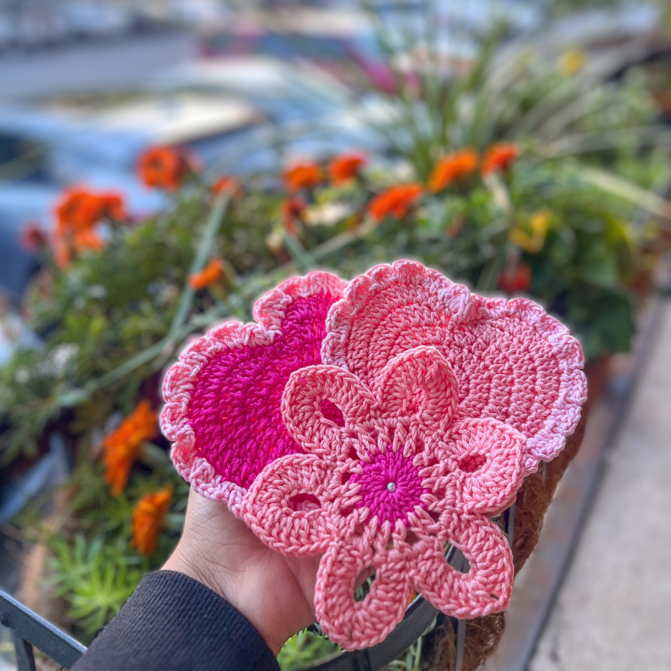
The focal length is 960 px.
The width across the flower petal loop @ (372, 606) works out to 0.037 metres.
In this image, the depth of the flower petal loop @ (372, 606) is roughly 0.378 metres.
